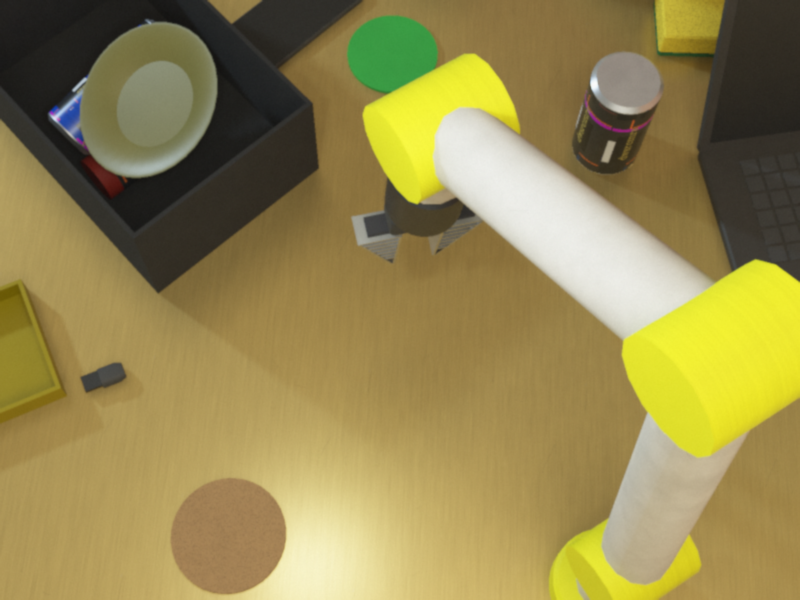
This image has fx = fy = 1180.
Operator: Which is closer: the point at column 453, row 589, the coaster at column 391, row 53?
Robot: point at column 453, row 589
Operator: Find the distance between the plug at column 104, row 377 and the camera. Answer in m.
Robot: 1.059
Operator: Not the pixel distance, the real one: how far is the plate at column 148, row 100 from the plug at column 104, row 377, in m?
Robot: 0.254
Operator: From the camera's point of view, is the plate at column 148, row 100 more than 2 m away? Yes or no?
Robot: no
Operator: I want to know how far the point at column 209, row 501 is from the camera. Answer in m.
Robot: 1.027
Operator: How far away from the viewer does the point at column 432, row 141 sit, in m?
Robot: 0.703
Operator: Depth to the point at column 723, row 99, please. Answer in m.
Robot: 1.114
